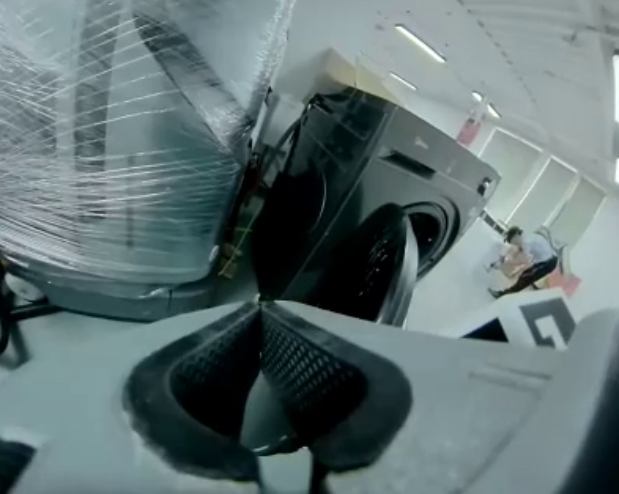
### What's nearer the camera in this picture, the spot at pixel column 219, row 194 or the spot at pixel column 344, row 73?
The spot at pixel column 219, row 194

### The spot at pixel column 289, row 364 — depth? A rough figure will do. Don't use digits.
Ten centimetres

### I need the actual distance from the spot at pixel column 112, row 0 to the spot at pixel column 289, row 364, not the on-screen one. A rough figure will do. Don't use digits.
Forty-five centimetres

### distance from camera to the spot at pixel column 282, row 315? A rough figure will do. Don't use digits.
Ten centimetres

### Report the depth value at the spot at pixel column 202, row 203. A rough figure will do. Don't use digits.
Forty-six centimetres

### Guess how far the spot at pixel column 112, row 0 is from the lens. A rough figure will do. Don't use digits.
Fourteen centimetres

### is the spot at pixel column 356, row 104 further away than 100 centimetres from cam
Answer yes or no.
No

